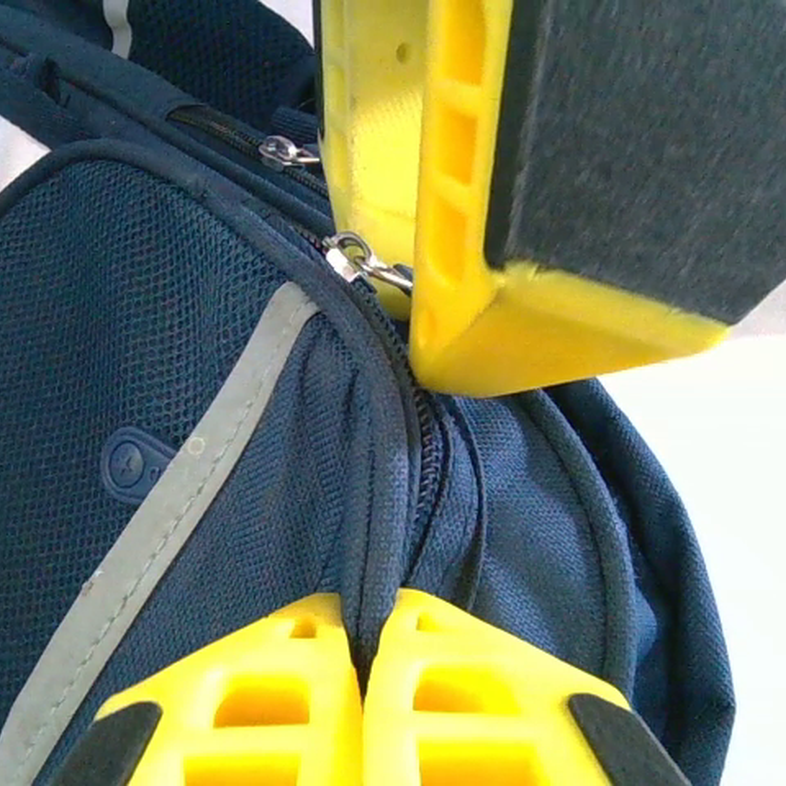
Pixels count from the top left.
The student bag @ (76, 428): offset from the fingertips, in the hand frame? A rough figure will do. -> 5 cm to the left; 1 cm up; 3 cm forward
